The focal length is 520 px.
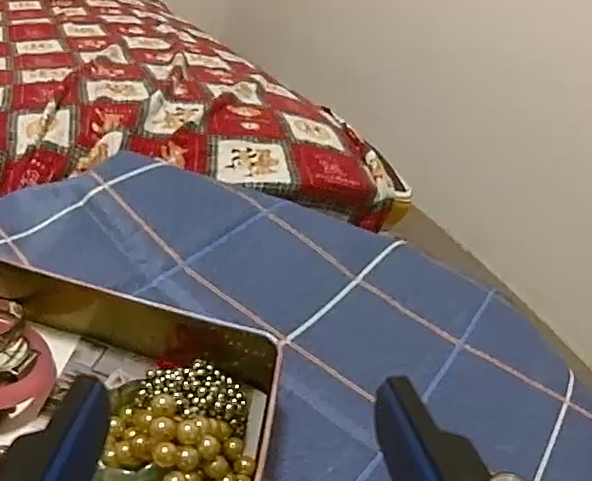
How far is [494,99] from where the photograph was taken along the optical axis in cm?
136.6

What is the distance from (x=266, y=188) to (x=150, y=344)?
26.2 centimetres

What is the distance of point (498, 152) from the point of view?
4.569 feet

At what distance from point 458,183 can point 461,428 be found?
52.14 inches

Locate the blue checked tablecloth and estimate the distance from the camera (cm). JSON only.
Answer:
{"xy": [381, 354], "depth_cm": 34.1}

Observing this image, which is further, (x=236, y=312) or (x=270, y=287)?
(x=270, y=287)

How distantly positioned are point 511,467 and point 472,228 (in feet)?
4.279

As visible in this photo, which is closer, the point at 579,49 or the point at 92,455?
the point at 92,455

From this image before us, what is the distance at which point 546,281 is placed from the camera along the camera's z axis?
1321 millimetres

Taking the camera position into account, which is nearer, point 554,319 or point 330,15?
point 554,319

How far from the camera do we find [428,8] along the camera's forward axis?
1484 millimetres

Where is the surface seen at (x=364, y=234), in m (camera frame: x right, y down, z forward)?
(0.059, -0.005, 0.444)

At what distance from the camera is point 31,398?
22.9 centimetres

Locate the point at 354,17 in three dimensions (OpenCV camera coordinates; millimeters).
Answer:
(225, -803, 1757)

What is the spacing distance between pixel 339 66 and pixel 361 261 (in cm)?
159.3

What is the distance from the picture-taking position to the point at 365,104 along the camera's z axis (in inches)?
70.71

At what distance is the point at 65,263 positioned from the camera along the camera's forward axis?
33.1cm

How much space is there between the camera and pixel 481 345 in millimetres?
367
